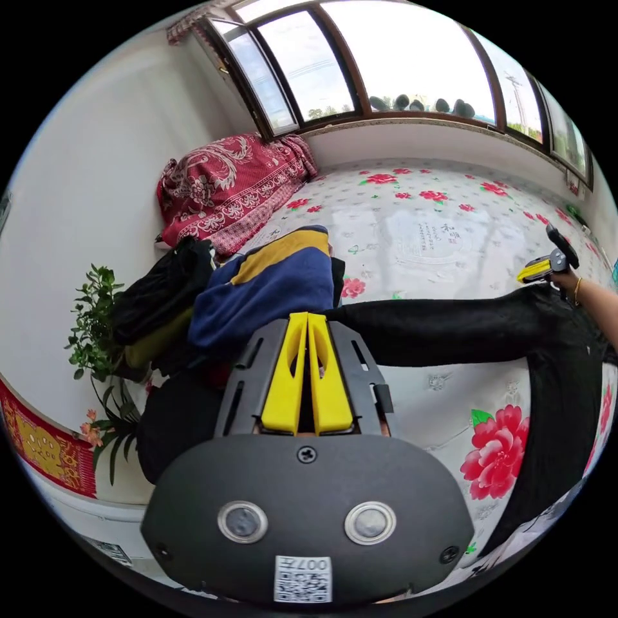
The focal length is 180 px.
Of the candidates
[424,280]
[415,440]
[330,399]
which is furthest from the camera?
[424,280]

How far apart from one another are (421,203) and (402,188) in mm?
200

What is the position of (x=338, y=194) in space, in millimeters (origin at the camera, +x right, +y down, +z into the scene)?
(149, -678, 907)

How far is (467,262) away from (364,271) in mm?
337

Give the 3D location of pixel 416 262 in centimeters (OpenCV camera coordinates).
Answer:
(31.2, -14.9, 47.8)

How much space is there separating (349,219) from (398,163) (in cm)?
92.3

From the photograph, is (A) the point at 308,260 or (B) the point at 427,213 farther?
(B) the point at 427,213

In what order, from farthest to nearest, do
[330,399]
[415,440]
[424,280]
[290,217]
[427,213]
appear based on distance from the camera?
1. [290,217]
2. [427,213]
3. [424,280]
4. [415,440]
5. [330,399]

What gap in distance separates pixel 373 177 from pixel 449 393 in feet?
3.982

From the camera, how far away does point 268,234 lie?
884 millimetres

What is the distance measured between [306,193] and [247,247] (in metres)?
0.587

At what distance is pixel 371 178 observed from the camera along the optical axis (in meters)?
0.930

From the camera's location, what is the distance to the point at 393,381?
1.094 feet

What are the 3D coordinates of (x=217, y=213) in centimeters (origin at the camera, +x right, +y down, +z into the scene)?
(-49.0, -51.1, 77.6)

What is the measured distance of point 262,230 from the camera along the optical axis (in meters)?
0.945

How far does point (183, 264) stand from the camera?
0.356 m

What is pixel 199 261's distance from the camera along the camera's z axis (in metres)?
0.368

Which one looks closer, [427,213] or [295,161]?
[427,213]

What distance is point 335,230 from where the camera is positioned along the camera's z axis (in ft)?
2.291

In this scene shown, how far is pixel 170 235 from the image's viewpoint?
2.477ft

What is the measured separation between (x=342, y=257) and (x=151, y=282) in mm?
579

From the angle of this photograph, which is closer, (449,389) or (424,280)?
(449,389)

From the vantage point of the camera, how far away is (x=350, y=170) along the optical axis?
1.106m
